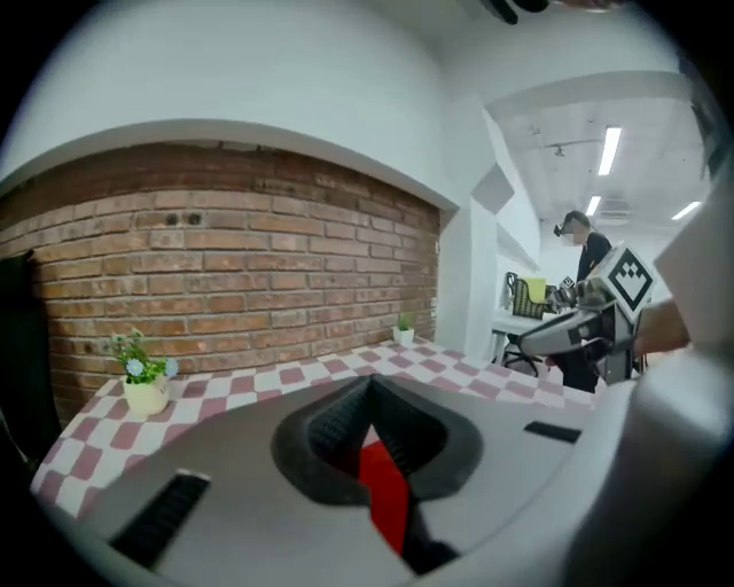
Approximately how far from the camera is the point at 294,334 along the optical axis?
1.758 feet

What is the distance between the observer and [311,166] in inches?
19.77

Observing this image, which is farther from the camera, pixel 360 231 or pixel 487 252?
pixel 487 252

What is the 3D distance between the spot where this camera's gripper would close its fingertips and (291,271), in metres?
0.489

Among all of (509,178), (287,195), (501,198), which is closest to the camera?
(287,195)

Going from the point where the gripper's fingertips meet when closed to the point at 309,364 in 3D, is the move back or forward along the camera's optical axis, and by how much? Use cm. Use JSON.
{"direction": "forward", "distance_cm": 41.9}

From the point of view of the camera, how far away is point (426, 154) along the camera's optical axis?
0.623m

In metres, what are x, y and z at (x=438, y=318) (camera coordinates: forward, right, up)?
(0.959, 0.410, -0.153)

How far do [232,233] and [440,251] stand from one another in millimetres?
956

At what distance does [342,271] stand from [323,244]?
11.3 centimetres

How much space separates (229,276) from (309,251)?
0.824 ft

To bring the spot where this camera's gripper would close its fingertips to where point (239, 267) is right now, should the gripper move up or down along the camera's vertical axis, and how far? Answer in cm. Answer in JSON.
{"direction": "up", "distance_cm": 12.2}

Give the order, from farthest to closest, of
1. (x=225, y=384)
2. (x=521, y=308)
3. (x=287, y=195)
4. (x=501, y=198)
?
(x=521, y=308), (x=501, y=198), (x=287, y=195), (x=225, y=384)

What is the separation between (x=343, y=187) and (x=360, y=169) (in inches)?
3.60

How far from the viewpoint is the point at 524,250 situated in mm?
1886

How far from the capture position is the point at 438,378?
1.507 ft

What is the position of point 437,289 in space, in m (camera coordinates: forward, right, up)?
(0.955, 0.399, 0.013)

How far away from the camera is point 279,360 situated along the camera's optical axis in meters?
0.512

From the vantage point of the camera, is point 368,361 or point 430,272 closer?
point 368,361

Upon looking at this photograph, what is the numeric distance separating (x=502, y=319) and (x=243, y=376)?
5.027 ft

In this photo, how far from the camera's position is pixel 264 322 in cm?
48.1

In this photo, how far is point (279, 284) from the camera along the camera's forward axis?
1.635 ft

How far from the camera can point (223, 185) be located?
0.365m

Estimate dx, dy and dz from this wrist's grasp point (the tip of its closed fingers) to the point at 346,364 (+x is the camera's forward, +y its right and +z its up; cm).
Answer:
(43.8, -7.7, -18.6)

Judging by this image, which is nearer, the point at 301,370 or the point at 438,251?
the point at 301,370

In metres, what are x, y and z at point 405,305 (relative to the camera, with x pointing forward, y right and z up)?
(0.812, 0.179, -0.065)

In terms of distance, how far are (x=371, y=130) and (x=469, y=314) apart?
91.0cm
